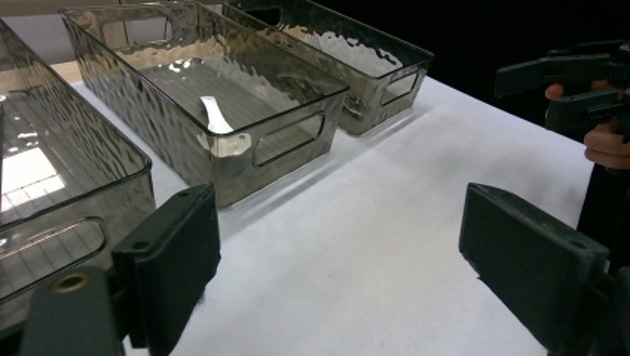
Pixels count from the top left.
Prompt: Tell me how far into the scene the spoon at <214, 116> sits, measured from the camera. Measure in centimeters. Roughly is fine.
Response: About 33 centimeters.

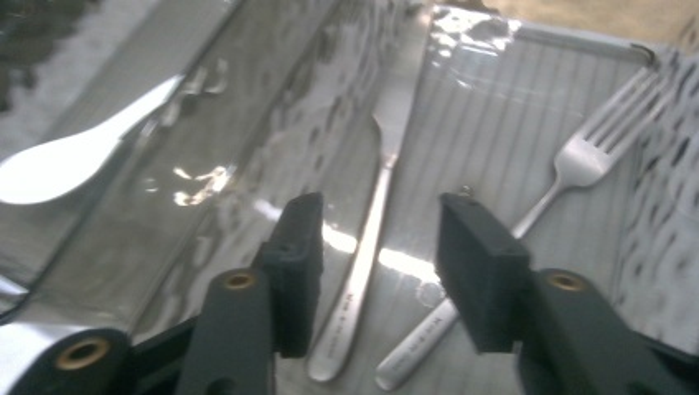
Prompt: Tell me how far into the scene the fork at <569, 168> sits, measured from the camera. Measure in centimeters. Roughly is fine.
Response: About 18 centimeters.

